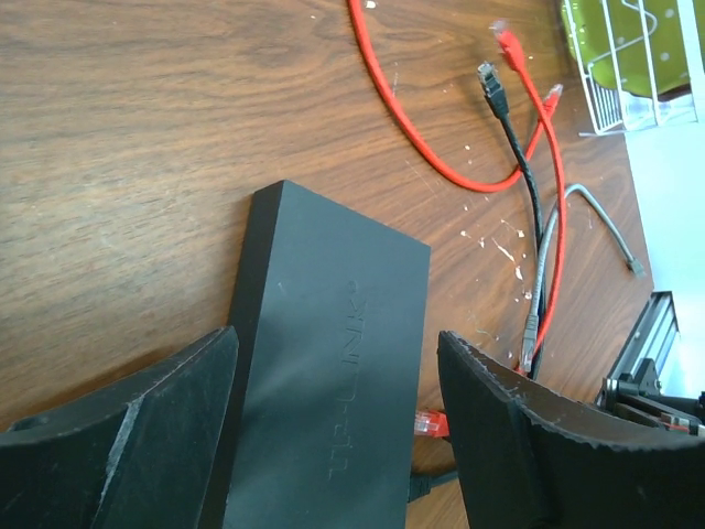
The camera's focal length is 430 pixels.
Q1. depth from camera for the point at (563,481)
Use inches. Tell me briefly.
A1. The point at (563,481) has a depth from the camera of 2.4 inches.

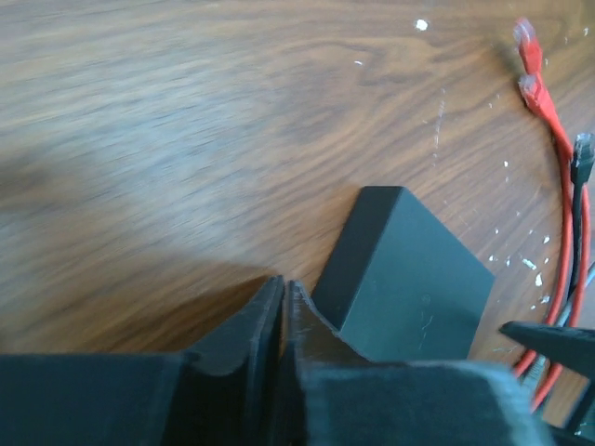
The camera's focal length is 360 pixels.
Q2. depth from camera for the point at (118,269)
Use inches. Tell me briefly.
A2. The point at (118,269) has a depth from the camera of 4.7 inches.

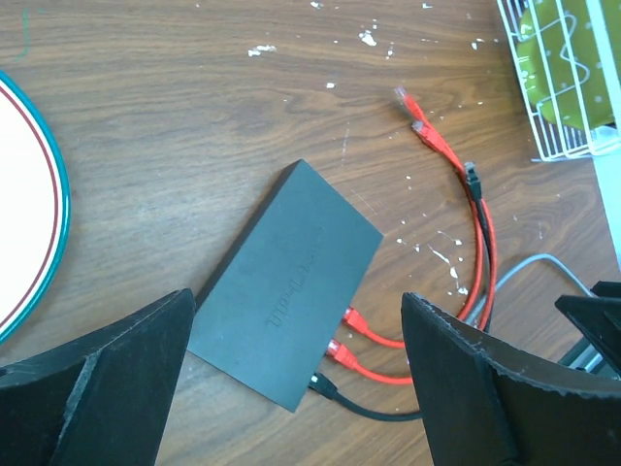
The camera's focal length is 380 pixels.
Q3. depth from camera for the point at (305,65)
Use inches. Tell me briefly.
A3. The point at (305,65) has a depth from the camera of 13.1 inches.

